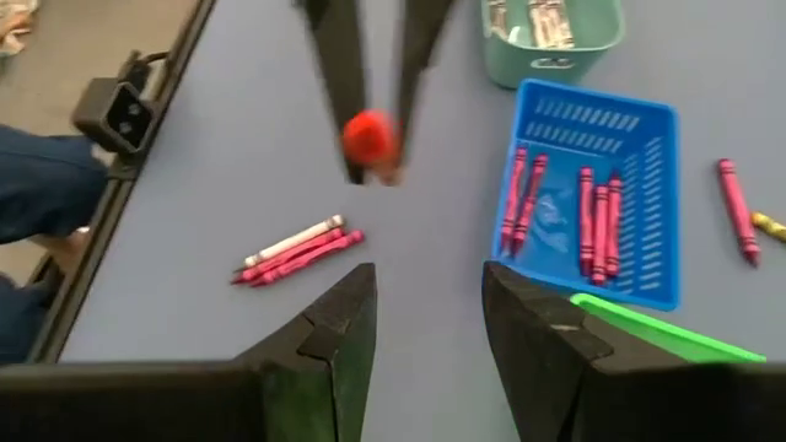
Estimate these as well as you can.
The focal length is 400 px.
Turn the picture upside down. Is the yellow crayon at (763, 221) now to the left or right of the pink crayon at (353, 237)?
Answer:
left
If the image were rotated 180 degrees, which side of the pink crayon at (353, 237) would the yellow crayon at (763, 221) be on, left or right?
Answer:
left
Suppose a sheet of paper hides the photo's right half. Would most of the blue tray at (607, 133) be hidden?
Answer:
yes
